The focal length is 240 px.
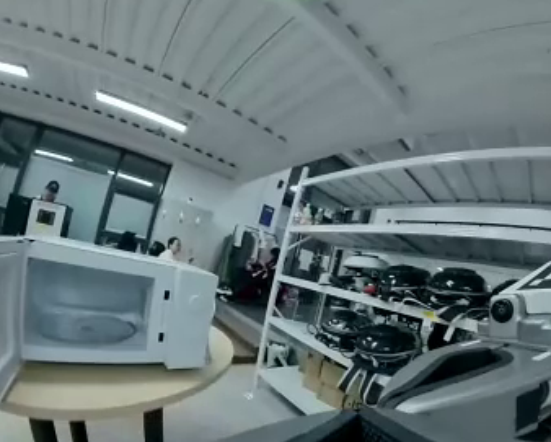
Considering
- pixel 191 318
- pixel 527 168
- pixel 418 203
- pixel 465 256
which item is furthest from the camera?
pixel 418 203

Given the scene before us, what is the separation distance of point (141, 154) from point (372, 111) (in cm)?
420.3

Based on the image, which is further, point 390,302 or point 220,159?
point 220,159

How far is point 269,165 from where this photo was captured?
4.700m

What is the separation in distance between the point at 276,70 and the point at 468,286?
2.622 metres

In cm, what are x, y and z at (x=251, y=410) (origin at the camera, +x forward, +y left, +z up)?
(158.1, 27.2, -140.7)

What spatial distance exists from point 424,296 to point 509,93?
78.87 inches

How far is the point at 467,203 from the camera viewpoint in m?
1.534

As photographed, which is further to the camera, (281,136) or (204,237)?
(204,237)

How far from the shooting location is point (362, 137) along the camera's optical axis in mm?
3125

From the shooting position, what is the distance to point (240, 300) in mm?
4893

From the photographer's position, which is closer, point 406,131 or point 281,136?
point 406,131

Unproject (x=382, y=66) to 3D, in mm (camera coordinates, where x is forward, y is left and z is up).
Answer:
(1993, -825, 1420)

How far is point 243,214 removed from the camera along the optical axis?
17.984 feet

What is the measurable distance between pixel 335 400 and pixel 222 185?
464.5 centimetres

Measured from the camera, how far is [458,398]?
6.7 cm

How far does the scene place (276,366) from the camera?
7.901 ft

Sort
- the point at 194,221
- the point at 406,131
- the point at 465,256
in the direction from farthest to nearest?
the point at 194,221
the point at 406,131
the point at 465,256

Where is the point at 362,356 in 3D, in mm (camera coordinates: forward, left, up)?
(1147, -451, -735)

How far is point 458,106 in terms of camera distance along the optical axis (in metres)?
1.950

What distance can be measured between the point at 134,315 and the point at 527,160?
67.62 inches

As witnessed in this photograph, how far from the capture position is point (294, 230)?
6.952 feet

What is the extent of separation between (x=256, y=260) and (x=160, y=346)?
15.173 feet
